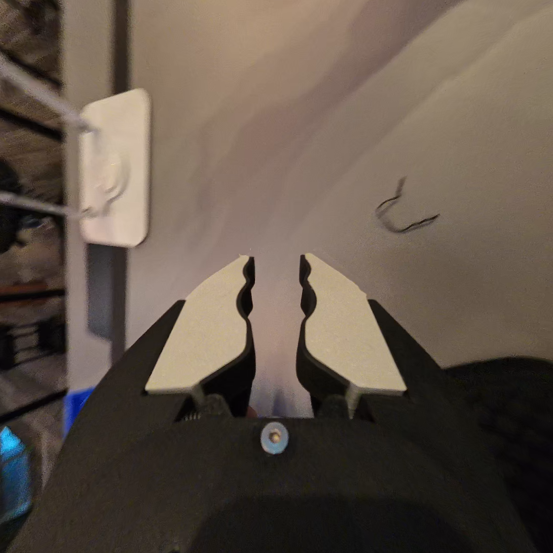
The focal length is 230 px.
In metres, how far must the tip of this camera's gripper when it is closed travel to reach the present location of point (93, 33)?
0.531

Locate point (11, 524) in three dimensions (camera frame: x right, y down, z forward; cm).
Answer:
(-69.1, 64.6, 60.4)

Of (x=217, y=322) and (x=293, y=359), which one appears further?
(x=293, y=359)

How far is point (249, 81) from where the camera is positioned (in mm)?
264

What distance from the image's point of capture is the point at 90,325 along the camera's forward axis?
0.433 m

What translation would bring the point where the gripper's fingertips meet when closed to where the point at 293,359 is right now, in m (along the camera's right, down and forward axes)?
(0.019, 0.105, 0.122)

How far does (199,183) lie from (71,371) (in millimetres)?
478

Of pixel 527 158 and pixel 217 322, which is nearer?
pixel 217 322

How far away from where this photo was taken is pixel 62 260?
1.968 meters

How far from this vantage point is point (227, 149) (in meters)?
0.282

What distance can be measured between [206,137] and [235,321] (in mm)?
295

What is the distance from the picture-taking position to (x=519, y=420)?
0.171 metres

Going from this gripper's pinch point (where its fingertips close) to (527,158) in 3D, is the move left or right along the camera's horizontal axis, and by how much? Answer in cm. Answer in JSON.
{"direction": "right", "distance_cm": 18.7}

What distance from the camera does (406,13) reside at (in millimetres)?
198

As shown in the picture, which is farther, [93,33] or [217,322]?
[93,33]

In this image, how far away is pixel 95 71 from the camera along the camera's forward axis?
1.234 ft

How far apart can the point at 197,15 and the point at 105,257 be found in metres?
0.368

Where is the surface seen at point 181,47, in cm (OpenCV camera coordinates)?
(-12.3, -29.6, 30.1)

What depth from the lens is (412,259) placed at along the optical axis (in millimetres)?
209

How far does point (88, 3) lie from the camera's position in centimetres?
37.2

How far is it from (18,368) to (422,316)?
3772 mm

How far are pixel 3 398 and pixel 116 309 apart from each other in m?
3.886

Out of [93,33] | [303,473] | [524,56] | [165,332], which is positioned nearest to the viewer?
[303,473]

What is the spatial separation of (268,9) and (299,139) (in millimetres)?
145

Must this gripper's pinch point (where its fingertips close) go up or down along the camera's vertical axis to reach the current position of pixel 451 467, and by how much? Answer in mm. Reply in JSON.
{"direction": "down", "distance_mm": 50}

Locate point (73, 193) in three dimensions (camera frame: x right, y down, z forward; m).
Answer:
(-0.373, -0.152, 0.427)

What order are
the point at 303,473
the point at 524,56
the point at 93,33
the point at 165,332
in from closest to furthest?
the point at 303,473
the point at 165,332
the point at 524,56
the point at 93,33
